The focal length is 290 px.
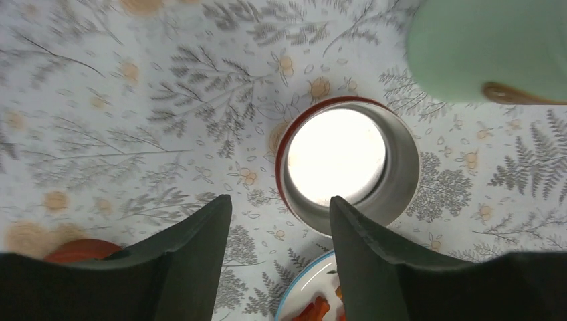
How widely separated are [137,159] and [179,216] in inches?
2.64

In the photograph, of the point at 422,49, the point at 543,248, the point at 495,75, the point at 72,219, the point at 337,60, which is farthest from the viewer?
the point at 543,248

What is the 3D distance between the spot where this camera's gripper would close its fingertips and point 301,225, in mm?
147

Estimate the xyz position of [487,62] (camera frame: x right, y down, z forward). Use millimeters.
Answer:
(123, -61, 172)

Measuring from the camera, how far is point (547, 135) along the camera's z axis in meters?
0.278

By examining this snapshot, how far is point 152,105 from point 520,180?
0.365 meters

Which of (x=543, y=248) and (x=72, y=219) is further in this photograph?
(x=543, y=248)

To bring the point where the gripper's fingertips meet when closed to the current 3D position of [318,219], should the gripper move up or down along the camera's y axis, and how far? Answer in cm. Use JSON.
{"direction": "down", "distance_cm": 3.1}

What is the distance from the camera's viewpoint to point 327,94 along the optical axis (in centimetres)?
26.3

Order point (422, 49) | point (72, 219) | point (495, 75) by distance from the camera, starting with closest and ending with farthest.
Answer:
point (495, 75) < point (422, 49) < point (72, 219)

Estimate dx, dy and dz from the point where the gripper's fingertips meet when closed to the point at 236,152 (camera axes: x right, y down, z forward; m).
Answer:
(-0.043, -0.030, 0.121)

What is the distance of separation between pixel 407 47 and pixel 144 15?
0.231 m

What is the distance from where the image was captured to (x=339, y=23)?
0.250 m

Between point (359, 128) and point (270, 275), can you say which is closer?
point (359, 128)

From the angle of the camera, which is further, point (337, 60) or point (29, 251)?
point (29, 251)

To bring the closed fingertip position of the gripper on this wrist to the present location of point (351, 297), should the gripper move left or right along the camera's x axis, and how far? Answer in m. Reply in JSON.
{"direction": "right", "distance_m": 0.026}

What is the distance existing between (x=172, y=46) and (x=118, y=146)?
105mm

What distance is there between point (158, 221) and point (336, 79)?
0.218 metres

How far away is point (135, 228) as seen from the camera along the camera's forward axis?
0.929ft

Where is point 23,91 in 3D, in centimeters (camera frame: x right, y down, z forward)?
(-23.2, -6.4, 25.3)

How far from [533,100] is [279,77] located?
0.182 meters

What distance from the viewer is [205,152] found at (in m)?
0.270

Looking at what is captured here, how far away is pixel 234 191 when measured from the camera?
0.279 meters

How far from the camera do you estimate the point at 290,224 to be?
0.944 ft

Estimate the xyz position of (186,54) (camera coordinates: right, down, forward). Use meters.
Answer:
(-0.086, -0.096, 0.251)

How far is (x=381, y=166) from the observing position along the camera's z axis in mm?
276

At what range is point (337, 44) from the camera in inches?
9.99
